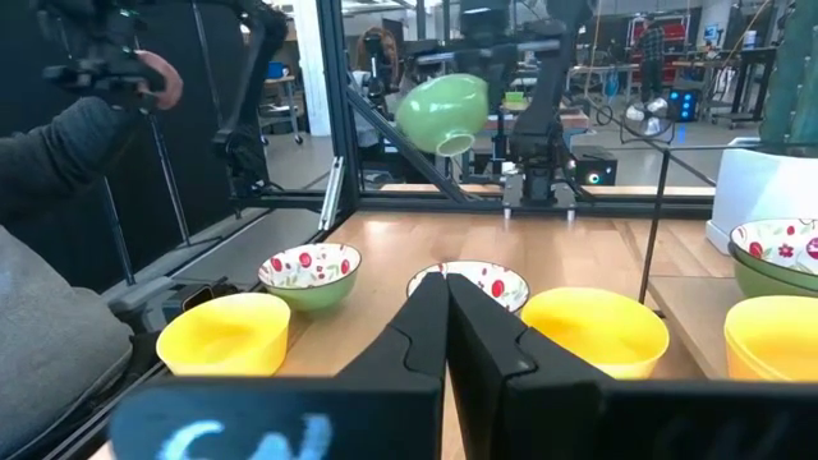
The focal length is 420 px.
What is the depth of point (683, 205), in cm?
74.8
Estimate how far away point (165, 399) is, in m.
0.036
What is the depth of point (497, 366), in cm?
6.6
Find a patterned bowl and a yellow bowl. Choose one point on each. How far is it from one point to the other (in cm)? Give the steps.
Patterned bowl: at (308, 275), depth ~ 60.6 cm
Yellow bowl: at (225, 337), depth ~ 47.7 cm
Gap in the image plane ~ 8.7 cm
Depth gap = 60.6 - 47.7 = 12.9 cm
Straight-line distance = sqrt(gap in the image plane**2 + depth gap**2) = sqrt(8.7**2 + 12.9**2) = 15.6 cm
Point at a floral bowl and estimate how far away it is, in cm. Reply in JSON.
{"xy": [773, 243], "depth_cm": 40.1}
